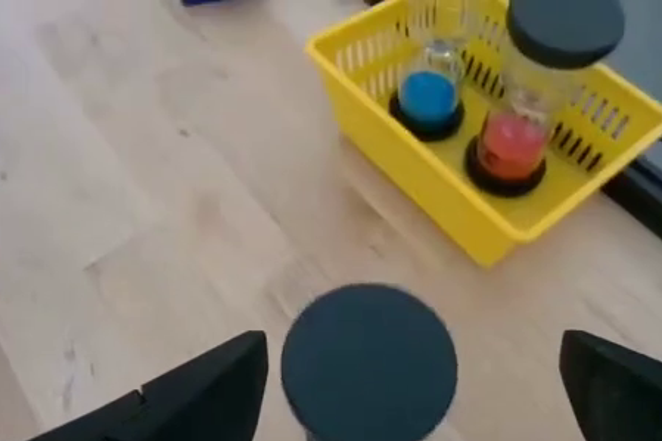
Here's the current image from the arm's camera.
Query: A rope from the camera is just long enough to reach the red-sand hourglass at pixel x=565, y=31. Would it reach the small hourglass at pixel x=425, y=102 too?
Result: no
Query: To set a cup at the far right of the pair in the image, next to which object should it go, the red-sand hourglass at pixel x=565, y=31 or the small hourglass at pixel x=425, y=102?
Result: the red-sand hourglass
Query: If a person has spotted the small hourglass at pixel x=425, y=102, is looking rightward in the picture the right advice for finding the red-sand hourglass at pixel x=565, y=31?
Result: yes
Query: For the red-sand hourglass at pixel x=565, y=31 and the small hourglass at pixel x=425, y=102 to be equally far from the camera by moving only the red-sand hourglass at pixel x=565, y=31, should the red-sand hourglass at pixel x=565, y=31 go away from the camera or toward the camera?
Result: away from the camera
